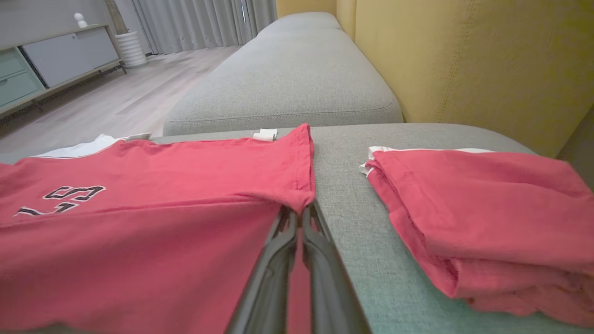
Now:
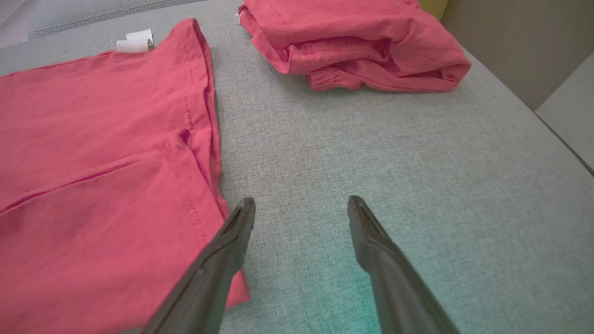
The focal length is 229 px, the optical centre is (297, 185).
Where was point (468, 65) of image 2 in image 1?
out of view
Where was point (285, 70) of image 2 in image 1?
[443, 288]
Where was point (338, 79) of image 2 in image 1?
[508, 305]
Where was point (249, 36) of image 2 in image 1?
[375, 193]
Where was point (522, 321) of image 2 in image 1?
out of view
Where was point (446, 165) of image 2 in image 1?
out of view
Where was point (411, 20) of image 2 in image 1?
out of view
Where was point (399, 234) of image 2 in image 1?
out of view
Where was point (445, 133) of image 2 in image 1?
out of view
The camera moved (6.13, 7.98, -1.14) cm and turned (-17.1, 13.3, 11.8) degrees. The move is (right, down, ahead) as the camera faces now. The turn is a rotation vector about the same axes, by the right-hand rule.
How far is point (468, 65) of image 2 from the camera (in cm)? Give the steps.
Match in image 1: out of view, so can't triangulate
Estimated depth ≈ 17.0 cm
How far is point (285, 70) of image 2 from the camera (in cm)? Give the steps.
Match in image 1: (443, 288)
Lens distortion: small
Corrected for the turn = (443, 288) rotated by (17.1, -13.3, -11.8) degrees = (379, 186)
Disparity in y = 186 - 70 = 116 px
Pixels from centre = 186 - 185 = 1 px
Depth = (focal length × move down - pixels from centre × move ahead) / disparity = (229 × 7.98 - 1 × (-1.14)) / 116 = (1827.42 - (-1.14)) / 116 = 1828.56 / 116 = 15.8 cm
